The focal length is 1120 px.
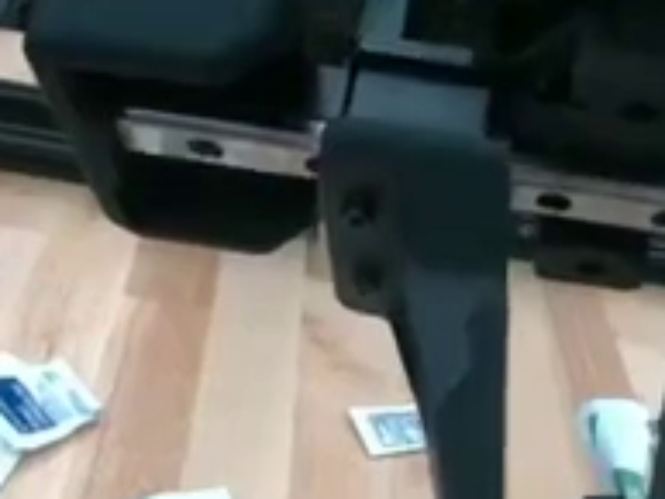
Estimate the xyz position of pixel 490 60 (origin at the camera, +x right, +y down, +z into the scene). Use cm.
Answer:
(2.6, -3.1, 18.3)

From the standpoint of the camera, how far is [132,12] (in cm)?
17.8

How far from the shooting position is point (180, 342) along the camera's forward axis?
0.547m

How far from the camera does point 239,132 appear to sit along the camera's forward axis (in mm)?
194

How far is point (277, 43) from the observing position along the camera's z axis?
17.9 centimetres

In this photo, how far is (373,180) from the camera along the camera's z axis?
16.9 centimetres

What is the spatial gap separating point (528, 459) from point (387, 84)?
14.30 inches

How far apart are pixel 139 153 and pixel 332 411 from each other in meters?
0.330

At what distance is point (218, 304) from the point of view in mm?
581

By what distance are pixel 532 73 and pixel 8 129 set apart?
0.527m

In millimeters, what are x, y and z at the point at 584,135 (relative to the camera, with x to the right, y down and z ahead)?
(42, -19, 183)

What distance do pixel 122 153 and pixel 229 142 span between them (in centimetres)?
2.1

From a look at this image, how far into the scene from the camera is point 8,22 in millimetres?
1989

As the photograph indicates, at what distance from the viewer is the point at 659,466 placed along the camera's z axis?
15.9 cm

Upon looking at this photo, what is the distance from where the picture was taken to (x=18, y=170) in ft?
2.158

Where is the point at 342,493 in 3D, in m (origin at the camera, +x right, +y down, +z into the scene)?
(0.005, 0.104, 0.473)
